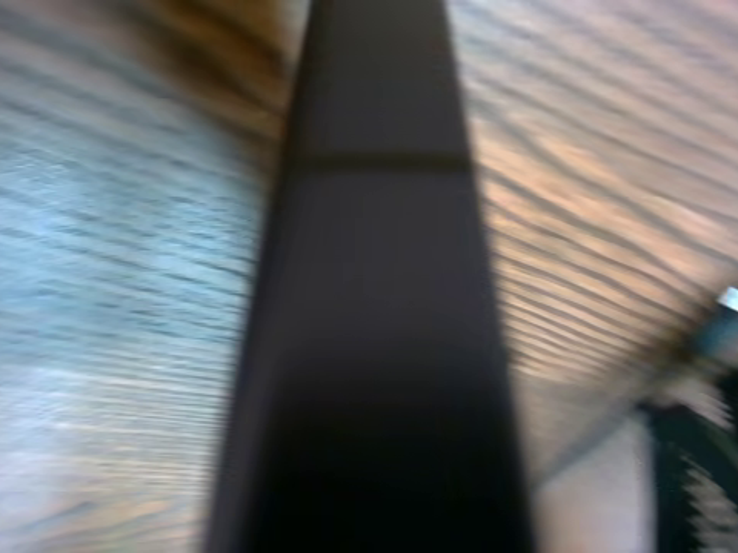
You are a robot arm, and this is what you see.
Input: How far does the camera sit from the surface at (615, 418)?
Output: I'd estimate 0.236m.
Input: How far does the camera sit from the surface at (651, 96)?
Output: I'd estimate 0.114m.
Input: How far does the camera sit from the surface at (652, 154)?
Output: I'd estimate 0.127m.
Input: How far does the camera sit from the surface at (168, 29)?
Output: I'd estimate 0.076m.
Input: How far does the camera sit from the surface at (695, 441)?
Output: I'd estimate 0.169m.
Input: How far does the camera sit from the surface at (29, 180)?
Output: I'd estimate 0.084m.
